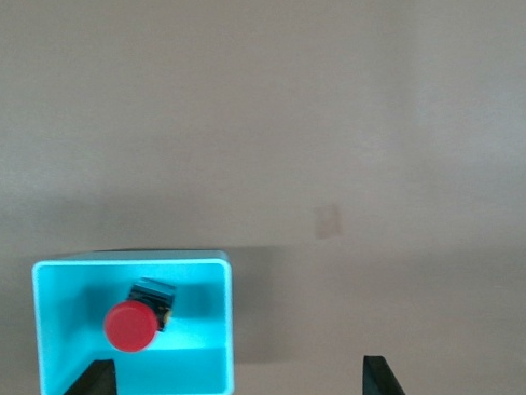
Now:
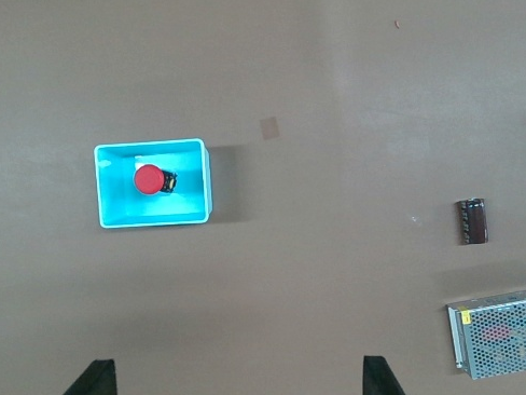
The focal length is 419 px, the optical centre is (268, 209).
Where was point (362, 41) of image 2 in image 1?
[480, 94]
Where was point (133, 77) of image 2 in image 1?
[106, 127]
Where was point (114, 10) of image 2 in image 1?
[77, 12]
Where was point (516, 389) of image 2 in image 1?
out of view
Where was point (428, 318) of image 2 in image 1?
out of view
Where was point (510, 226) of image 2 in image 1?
out of view
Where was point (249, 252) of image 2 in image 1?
out of view
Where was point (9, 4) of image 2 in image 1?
out of view
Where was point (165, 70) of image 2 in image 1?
[161, 120]
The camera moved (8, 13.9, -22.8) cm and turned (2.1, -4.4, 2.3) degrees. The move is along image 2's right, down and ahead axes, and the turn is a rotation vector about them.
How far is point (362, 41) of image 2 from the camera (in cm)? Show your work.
Match in image 1: (480, 94)
Lens distortion: small
Without the rotation = (480, 94) rotated by (-2.1, 4.4, -2.3) degrees = (515, 97)
Shift in x = 515 − 362 = 153 px
Pixels from centre = 515 − 268 = 247 px
Depth = (focal length × move right − pixels from centre × move ahead) / shift = (419 × 8 − 247 × (-22.8)) / 153 = (3352 − (-5631.6)) / 153 = 8983.6 / 153 = 58.7 cm
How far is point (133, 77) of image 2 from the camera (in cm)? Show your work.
Match in image 1: (106, 127)
Lens distortion: small
Without the rotation = (106, 127) rotated by (-2.1, 4.4, -2.3) degrees = (140, 150)
Shift in y = 150 − 77 = 73 px
Pixels from centre = 150 − 209 = -59 px
Depth = (focal length × move down − pixels from centre × move ahead) / shift = (419 × 13.9 − (-59) × (-22.8)) / 73 = (5824.1 − 1345.2) / 73 = 4478.9 / 73 = 61.4 cm
